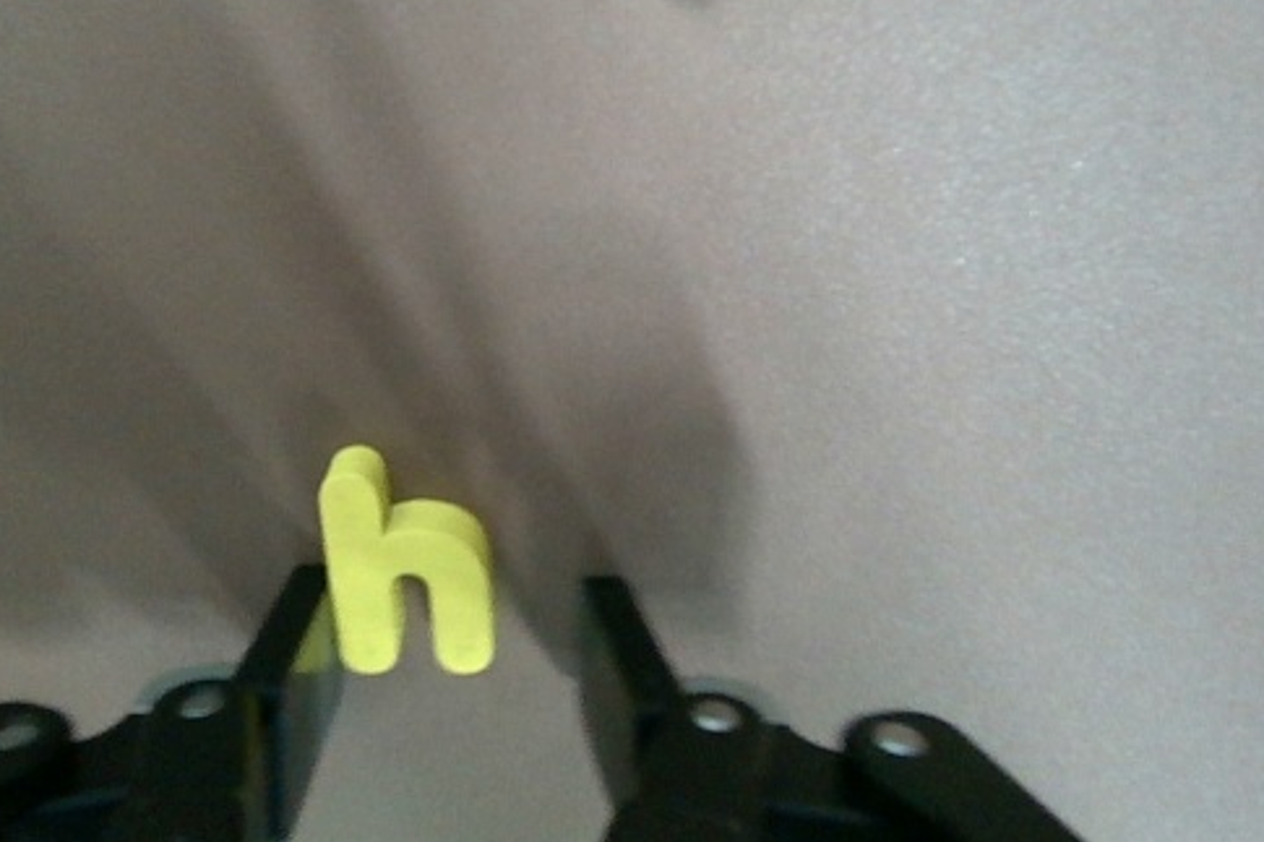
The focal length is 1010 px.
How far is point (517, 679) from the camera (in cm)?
15.5
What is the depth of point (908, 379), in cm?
13.6
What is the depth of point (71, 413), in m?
0.146
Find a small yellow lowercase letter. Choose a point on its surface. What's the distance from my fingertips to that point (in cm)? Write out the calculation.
Where the fingertips would meet: at (463, 656), depth ≈ 16.4 cm
Small yellow lowercase letter: at (366, 572), depth ≈ 14.1 cm
Ahead = object depth − fingertip depth = 14.1 − 16.4 = -2.3 cm
Right of the fingertips ≈ -1.2 cm
Down from the fingertips ≈ -2.1 cm
Straight-line distance = √(ahead² + right² + down²) = √((-2.3)² + (-1.2)² + (-2.1)²) = 3.3 cm
